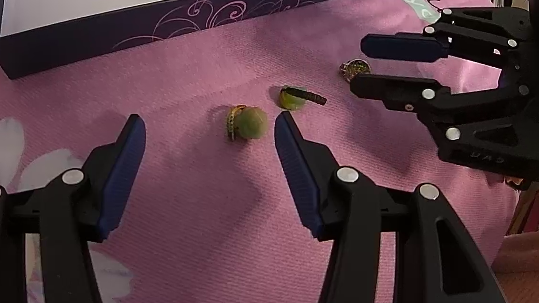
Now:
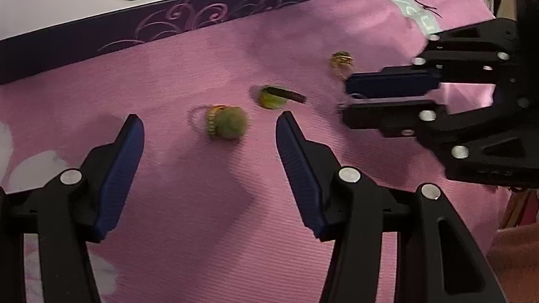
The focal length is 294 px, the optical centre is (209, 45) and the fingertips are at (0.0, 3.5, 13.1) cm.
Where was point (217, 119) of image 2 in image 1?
[237, 119]
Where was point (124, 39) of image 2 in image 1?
[141, 35]
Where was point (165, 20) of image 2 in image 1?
[185, 16]
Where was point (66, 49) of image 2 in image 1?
[82, 44]
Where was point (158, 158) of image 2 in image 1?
[174, 158]
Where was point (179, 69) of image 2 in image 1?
[197, 68]
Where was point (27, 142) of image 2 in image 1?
[40, 139]
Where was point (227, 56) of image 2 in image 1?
[246, 55]
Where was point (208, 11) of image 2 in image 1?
[228, 8]
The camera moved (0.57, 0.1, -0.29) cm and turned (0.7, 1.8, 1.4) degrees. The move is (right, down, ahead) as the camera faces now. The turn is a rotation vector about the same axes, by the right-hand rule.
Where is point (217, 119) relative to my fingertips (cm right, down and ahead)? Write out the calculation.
Match in image 1: (237, 119)
Lens distortion: small
Without the rotation = (237, 119) rotated by (-0.7, -1.8, -1.4) degrees = (230, 122)
Shift in x = 230 − 217 = 13 px
Pixels from centre = 230 − 209 = 21 px
Depth = (focal length × move right − pixels from centre × move ahead) ÷ shift = (294 × 0.57 − 21 × (-0.29)) ÷ 13 = (167.58 − (-6.09)) ÷ 13 = 173.67 ÷ 13 = 13.4 cm
Right of the camera = (x − centre x) × depth ÷ focal length = (217 − 209) × 13.4 ÷ 294 = 0.4 cm
Down from the camera = (y − centre y) × depth ÷ focal length = (119 − 45) × 13.4 ÷ 294 = 3.4 cm
From the fingertips = (right, down, depth) − fingertips = (0.4, 3.4, 13.4) − (0.0, 3.5, 13.1) = (0.4, -0.1, 0.3) cm
Between the fingers? yes
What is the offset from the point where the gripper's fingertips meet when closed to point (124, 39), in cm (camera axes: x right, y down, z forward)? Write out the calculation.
Match in image 1: (141, 35)
Lens distortion: small
Without the rotation = (141, 35) rotated by (-0.7, -1.8, -1.4) degrees = (131, 40)
Shift in x = 131 − 124 = 7 px, too small to triangulate
Depth by eye ≈ 16.4 cm
Right of the camera ≈ -4.9 cm
Down from the camera ≈ -0.3 cm
From the fingertips = (right, down, depth) − fingertips = (-4.9, -0.3, 16.4) − (0.0, 3.5, 13.1) = (-4.9, -3.8, 3.3) cm
Between the fingers? no
